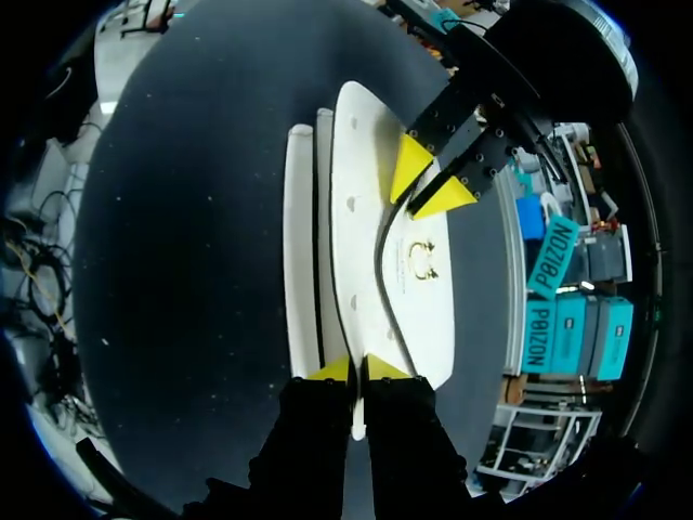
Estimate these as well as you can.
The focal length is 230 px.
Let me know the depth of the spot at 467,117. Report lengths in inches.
I'd estimate 3.8 inches.
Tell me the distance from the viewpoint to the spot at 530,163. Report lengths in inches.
Roughly 75.8 inches from the viewpoint.
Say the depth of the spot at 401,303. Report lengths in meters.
It's 0.138 meters away.
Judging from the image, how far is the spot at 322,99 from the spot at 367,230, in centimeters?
About 13.4 centimeters, straight-line.
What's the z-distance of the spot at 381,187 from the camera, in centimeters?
It's about 13.2 centimeters away.
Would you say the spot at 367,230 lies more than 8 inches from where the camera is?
No.
